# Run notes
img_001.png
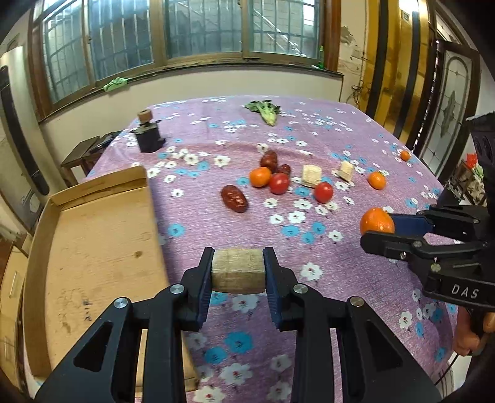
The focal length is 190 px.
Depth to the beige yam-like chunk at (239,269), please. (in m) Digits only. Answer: 0.100
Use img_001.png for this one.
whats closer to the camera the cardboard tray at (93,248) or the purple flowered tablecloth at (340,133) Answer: cardboard tray
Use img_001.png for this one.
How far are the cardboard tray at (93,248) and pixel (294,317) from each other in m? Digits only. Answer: 0.258
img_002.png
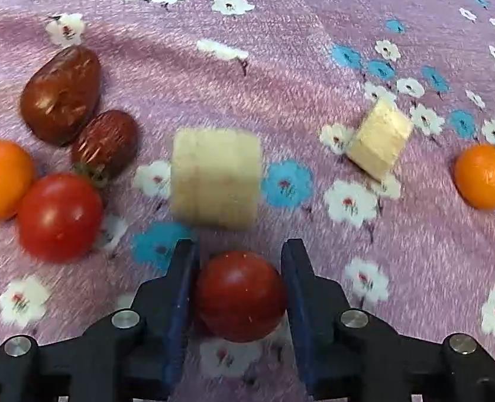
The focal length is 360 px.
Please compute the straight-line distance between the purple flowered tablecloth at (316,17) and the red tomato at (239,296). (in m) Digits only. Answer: 0.200
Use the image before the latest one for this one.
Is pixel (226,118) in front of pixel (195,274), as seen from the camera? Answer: no
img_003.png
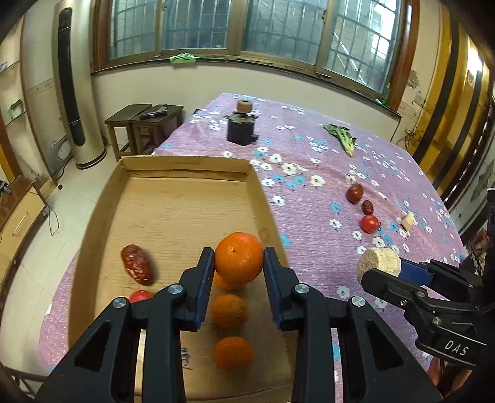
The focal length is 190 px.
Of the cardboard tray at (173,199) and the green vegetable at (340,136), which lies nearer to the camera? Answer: cardboard tray
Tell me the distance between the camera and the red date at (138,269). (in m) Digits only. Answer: 0.155
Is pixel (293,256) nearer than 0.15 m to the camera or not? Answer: no
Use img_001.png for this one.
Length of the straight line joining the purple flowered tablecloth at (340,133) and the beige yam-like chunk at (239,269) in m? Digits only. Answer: 0.506
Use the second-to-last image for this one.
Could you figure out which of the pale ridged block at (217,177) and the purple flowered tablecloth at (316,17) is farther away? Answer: purple flowered tablecloth
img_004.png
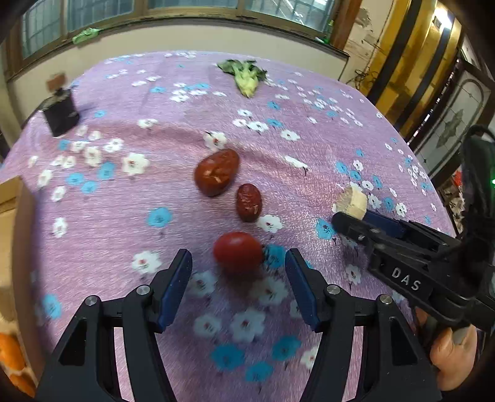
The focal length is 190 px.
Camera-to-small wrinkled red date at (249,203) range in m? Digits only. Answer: 0.146
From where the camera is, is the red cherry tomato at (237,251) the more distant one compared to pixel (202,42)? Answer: no
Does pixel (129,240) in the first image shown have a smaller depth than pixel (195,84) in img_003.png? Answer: yes
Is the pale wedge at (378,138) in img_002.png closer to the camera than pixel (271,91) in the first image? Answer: yes
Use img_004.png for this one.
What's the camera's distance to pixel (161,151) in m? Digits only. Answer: 0.173
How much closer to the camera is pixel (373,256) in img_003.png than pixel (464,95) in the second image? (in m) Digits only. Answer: 0.108
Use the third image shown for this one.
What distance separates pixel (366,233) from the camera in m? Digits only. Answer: 0.264
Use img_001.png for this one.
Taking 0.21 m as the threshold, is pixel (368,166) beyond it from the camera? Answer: yes
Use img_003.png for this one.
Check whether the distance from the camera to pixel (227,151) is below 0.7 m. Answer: yes
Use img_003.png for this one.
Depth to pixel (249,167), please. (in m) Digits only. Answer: 0.292
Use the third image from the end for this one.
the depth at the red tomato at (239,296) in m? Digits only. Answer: 0.100
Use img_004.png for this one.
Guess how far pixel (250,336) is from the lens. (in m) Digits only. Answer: 0.106
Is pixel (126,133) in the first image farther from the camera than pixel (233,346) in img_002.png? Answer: yes
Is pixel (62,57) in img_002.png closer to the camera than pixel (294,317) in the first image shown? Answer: no
